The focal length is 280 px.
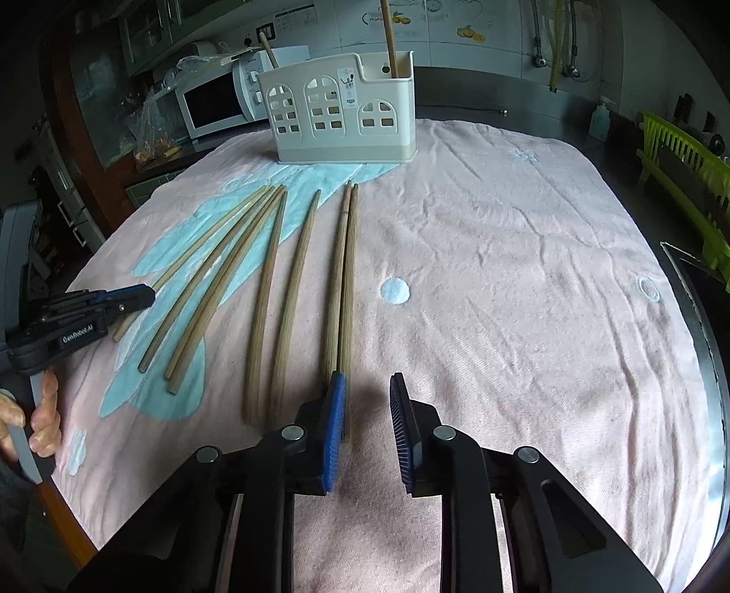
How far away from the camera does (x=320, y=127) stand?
0.955 ft

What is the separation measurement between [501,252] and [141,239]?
42.1 centimetres

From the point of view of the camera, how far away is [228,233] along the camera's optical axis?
24.2 centimetres

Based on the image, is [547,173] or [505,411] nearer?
[505,411]

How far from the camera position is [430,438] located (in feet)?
0.251

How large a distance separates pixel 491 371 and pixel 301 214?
0.209 meters

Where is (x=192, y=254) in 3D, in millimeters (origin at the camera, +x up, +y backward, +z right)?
(55, -238, -171)

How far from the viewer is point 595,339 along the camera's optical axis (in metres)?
0.134

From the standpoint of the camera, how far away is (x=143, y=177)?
77.3cm

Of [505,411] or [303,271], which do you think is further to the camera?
[303,271]

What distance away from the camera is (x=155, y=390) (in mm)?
148

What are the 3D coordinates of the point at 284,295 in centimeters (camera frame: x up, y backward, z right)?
(1.0, -18.5, -5.4)

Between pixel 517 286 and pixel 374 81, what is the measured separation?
0.841 feet

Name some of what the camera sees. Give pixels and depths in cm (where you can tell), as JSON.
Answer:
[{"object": "towel", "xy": [502, 273], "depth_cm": 17.5}, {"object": "soap bottle", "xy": [599, 119]}]

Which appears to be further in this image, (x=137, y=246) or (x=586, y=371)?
(x=137, y=246)

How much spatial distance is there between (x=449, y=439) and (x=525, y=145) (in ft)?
1.582

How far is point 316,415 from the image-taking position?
91 mm

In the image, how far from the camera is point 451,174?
27.4 centimetres
